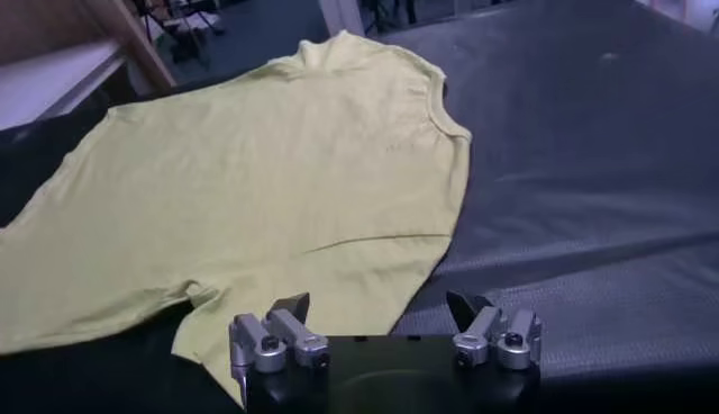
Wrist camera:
Pixel (x=590, y=110) — depth in cm? Digits only.
37.2
Measured from the camera, is pixel (x=681, y=205) farther than pixel (x=326, y=145)? Write 1 for yes and 0 for no.
0
Pixel (x=681, y=205) from the T-shirt at (x=270, y=191), distance in cm? Digits only.
35.6
What is the depth separation between pixel (x=655, y=244) and pixel (x=234, y=204), the farther of the two in cm? Digits only.
13.5
Guess how far the T-shirt at (x=270, y=191) is from the lens. Measure in cm. Digits only.
39.1
